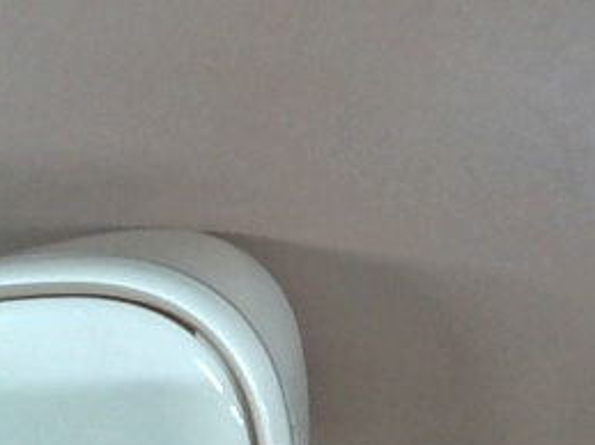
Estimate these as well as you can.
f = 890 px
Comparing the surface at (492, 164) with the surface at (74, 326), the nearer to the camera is the surface at (74, 326).
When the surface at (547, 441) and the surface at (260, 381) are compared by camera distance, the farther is the surface at (547, 441).
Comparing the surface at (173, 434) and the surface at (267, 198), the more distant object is the surface at (267, 198).
